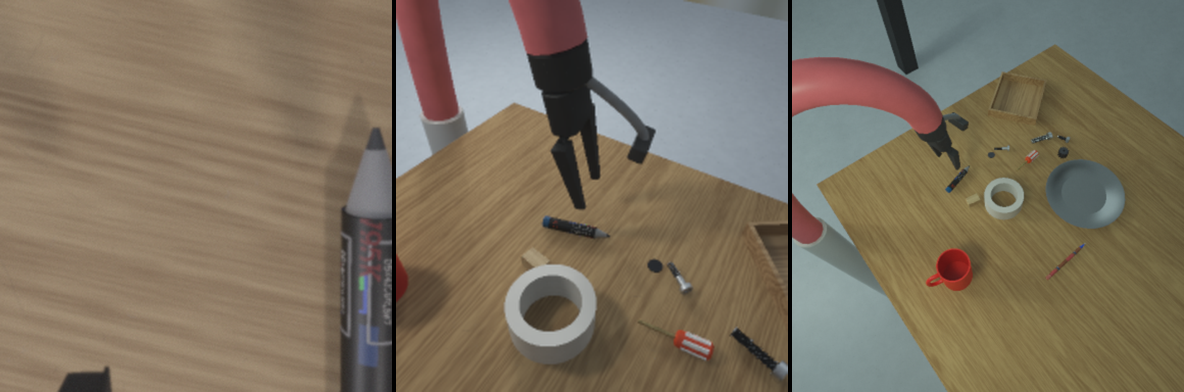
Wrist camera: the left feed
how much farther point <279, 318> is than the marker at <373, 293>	2 cm.
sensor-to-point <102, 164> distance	15 cm.
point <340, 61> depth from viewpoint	14 cm.
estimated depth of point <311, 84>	14 cm.
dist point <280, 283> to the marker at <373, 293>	3 cm.
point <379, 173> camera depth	13 cm.
